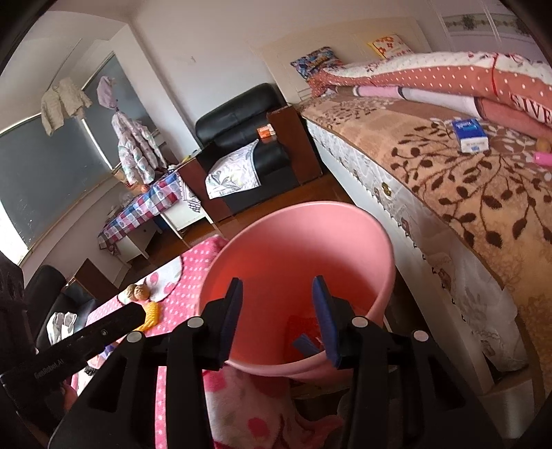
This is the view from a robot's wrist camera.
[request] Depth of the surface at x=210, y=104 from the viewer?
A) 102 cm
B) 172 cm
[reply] B)
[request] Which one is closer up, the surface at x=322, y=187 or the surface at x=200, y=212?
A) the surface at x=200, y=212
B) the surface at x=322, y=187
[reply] B)
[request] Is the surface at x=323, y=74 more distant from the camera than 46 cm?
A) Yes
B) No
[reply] A)
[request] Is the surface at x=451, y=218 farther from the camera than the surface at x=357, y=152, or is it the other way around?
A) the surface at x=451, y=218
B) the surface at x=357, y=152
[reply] B)
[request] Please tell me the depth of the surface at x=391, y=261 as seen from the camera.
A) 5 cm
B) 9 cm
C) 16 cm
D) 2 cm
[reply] C)
